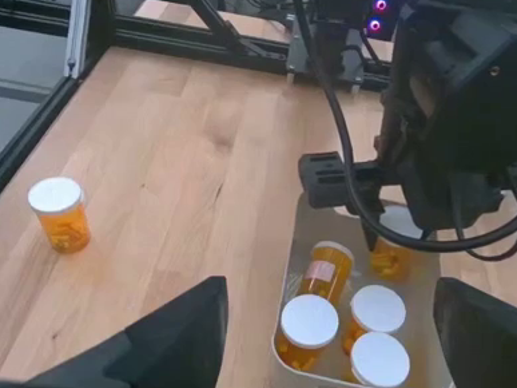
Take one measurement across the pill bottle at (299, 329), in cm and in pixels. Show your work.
Actual size ≈ 4.0 cm
Edges: (281, 320), (327, 343)
Apparent size = sqrt((327 - 281)^2 + (343 - 320)^2) = 51 px
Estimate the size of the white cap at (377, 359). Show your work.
Actual size ≈ 4.5 cm
Edges: (350, 355), (409, 365)
Apparent size = sqrt((409 - 350)^2 + (365 - 355)^2) = 60 px
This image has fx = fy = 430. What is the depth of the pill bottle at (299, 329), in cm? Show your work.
Depth = focal length * actual size / apparent size = 430 * 4.0 / 51 = 33.7 cm
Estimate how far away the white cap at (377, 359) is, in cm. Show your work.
Depth = focal length * actual size / apparent size = 430 * 4.5 / 60 = 32.2 cm
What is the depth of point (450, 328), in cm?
9.5
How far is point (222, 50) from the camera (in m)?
0.689
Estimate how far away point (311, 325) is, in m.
0.336
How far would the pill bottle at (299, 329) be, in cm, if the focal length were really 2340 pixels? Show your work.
Depth = focal length * actual size / apparent size = 2340 * 4.0 / 51 = 183.5 cm
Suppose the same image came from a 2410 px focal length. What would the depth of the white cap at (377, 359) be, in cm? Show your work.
Depth = focal length * actual size / apparent size = 2410 * 4.5 / 60 = 180.8 cm
